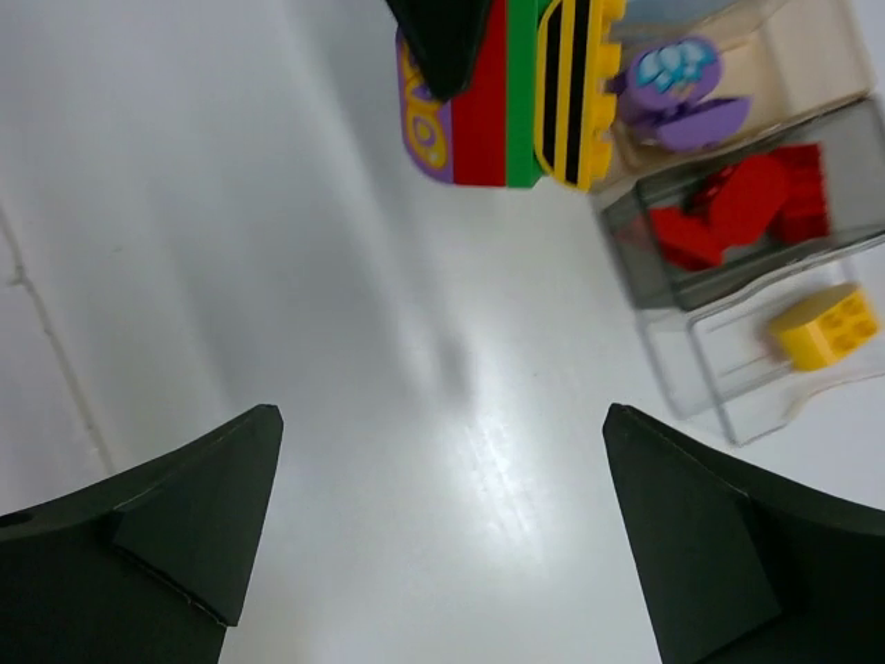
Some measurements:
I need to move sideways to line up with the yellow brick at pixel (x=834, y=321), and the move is 243 mm to the right.
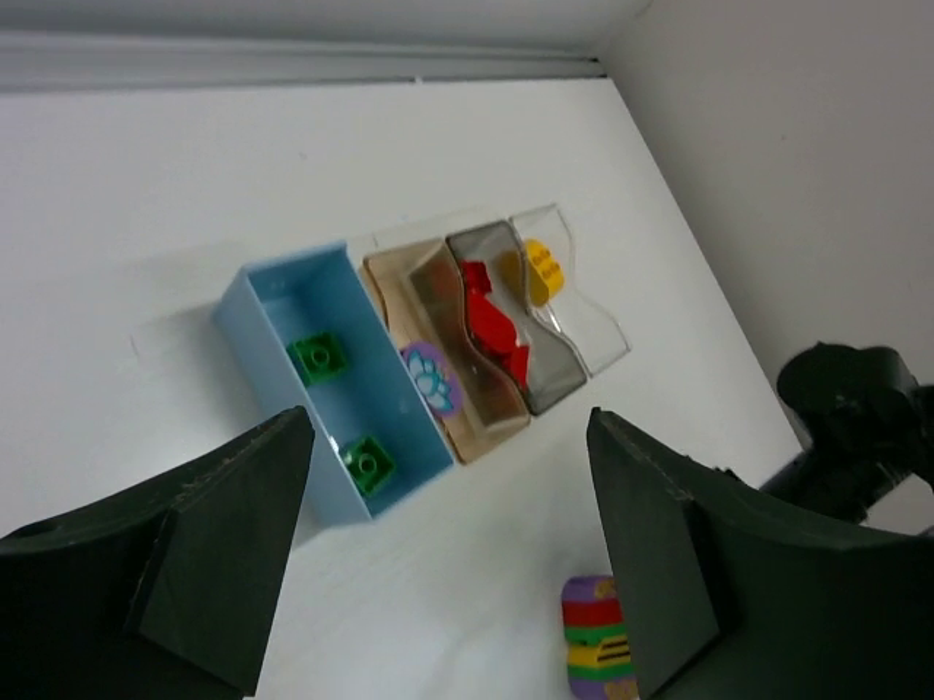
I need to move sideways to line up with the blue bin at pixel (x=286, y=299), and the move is 127 mm to the left.
